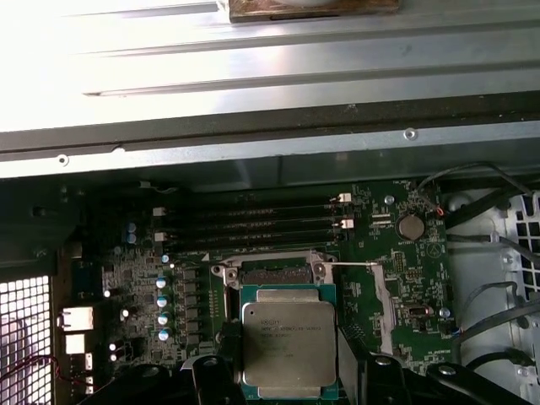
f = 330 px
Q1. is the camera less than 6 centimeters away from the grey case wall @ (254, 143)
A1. no

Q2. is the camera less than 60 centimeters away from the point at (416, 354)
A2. yes

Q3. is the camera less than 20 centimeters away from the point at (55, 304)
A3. no

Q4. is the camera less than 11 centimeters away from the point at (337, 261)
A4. no

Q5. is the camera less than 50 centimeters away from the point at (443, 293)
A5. yes

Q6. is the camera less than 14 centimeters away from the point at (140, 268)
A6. no

